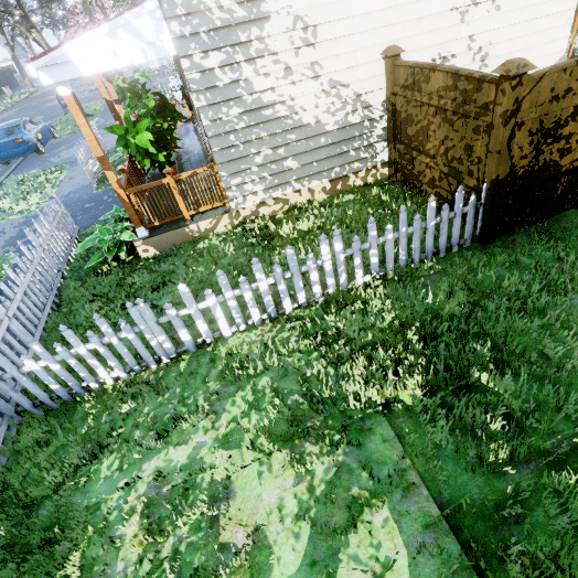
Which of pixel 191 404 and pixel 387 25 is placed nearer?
pixel 191 404

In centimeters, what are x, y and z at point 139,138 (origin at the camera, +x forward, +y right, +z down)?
(744, -313, -320)

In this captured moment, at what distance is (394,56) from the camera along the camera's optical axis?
590 centimetres

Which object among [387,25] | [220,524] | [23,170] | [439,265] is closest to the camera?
[220,524]

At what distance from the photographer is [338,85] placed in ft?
20.5

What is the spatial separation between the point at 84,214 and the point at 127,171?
10.5 feet

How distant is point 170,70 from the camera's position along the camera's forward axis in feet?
107

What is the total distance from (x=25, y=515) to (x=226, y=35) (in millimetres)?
6644

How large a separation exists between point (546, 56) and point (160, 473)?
34.0ft

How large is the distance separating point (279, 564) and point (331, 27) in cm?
722

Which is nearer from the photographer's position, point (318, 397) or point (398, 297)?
point (318, 397)

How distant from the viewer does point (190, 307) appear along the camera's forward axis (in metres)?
4.56

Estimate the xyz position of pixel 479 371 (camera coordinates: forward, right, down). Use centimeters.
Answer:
(387, 213, 90)

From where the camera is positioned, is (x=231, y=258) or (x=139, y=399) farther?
(x=231, y=258)

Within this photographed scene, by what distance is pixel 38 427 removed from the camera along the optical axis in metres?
4.66

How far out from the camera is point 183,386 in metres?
4.61

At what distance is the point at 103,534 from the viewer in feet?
11.8

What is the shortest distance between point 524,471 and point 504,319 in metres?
1.81

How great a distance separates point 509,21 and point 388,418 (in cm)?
787

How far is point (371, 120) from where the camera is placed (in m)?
6.84

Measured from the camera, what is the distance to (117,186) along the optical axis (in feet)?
21.0

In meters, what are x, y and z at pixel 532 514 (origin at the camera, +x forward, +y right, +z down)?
(2.94, 2.02, 1.86)

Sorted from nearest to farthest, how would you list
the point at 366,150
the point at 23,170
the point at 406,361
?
the point at 406,361
the point at 366,150
the point at 23,170
